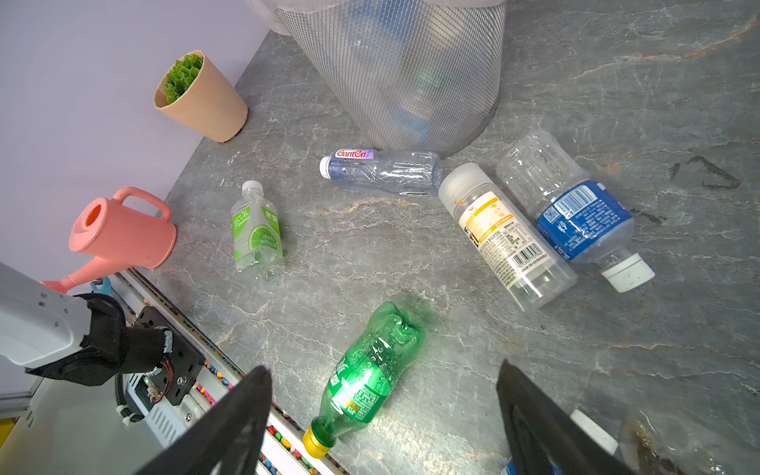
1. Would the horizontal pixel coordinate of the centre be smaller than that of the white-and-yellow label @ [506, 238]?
Yes.
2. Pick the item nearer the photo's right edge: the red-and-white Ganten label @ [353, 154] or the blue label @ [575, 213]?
The blue label.
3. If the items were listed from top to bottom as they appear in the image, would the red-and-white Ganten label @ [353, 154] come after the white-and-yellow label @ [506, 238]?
No.
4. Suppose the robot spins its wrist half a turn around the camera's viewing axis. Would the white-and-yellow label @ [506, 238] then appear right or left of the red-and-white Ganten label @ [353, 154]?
Left.
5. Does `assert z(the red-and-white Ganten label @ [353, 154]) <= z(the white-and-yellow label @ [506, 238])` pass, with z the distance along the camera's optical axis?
No.
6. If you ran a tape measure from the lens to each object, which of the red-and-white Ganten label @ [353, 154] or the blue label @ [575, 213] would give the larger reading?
The red-and-white Ganten label.
